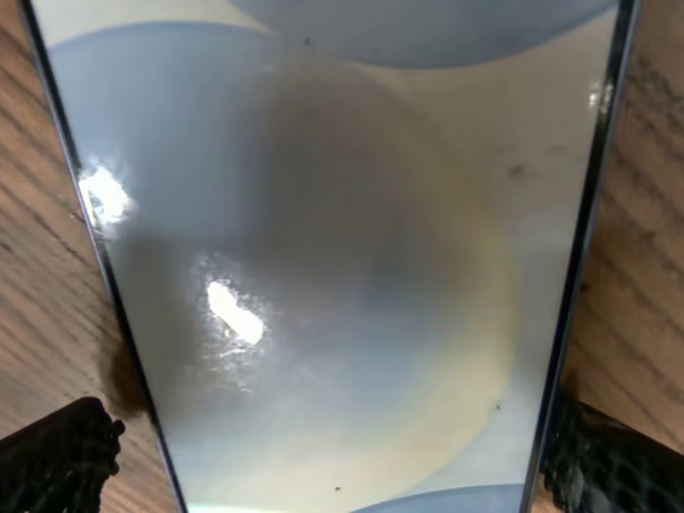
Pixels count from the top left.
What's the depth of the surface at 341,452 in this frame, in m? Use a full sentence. The distance between the lens and the surface at 341,452 is 0.090 meters.
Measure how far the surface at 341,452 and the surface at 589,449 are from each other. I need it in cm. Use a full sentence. The segment joining the surface at 341,452 and the surface at 589,449 has a length of 4.5 centimeters.
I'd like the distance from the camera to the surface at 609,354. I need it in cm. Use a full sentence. The distance between the lens and the surface at 609,354 is 8.7 centimeters.
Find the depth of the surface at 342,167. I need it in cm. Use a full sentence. The surface at 342,167 appears at a camera distance of 6.5 centimeters.
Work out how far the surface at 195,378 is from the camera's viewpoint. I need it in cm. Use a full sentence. From where the picture was taken, the surface at 195,378 is about 8.4 centimeters away.
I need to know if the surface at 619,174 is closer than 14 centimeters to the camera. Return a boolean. True
